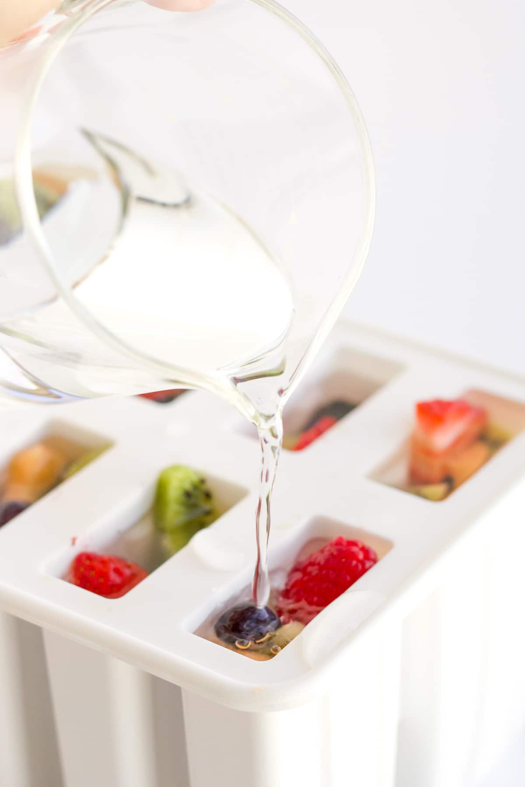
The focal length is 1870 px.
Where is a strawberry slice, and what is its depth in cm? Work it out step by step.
Position in the image: (442, 437)
Opposite edges: (411, 482), (466, 401)
Apparent span = √((466 − 411)² + (482 − 401)²) = 98 px
True span ≈ 2.3 cm
Distance from the camera = focal length × true span ÷ apparent span = 1870 × 2.3 ÷ 98 = 43.9 cm
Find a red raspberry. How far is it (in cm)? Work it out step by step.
Position in the image: (323, 578)
Opposite edges: (278, 614), (365, 544)
Apparent span = √((365 − 278)² + (614 − 544)²) = 112 px
True span ≈ 2.4 cm
Distance from the camera = focal length × true span ÷ apparent span = 1870 × 2.4 ÷ 112 = 40.1 cm
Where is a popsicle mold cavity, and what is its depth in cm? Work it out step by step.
Position in the image: (160, 525)
Opposite edges: (47, 566), (246, 493)
Apparent span = √((246 − 47)² + (566 − 493)²) = 212 px
True span ≈ 4.8 cm
Distance from the camera = focal length × true span ÷ apparent span = 1870 × 4.8 ÷ 212 = 42.3 cm
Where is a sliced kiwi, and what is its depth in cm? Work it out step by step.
Position in the image: (182, 505)
Opposite edges: (177, 551), (184, 466)
Apparent span = √((184 − 177)² + (551 − 466)²) = 85 px
True span ≈ 1.9 cm
Distance from the camera = focal length × true span ÷ apparent span = 1870 × 1.9 ÷ 85 = 41.8 cm
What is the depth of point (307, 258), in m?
0.40
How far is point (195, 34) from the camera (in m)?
0.38
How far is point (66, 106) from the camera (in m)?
0.38
